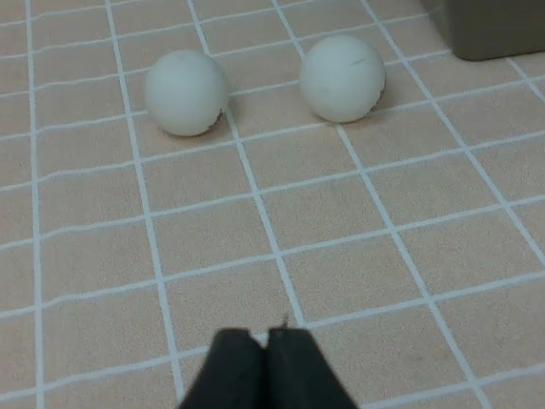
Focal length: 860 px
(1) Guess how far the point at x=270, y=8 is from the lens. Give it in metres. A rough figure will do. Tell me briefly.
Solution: The point at x=270, y=8 sits 0.48 m from the camera.
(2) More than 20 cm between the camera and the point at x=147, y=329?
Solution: yes
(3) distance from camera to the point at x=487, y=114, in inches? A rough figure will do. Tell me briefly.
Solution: The distance from the camera to the point at x=487, y=114 is 15 in.
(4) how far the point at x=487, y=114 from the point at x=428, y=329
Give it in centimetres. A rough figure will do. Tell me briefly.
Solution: The distance of the point at x=487, y=114 from the point at x=428, y=329 is about 13 cm.
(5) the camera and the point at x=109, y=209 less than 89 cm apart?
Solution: yes
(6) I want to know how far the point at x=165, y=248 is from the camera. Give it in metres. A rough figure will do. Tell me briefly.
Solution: From the lens, the point at x=165, y=248 is about 0.34 m away.
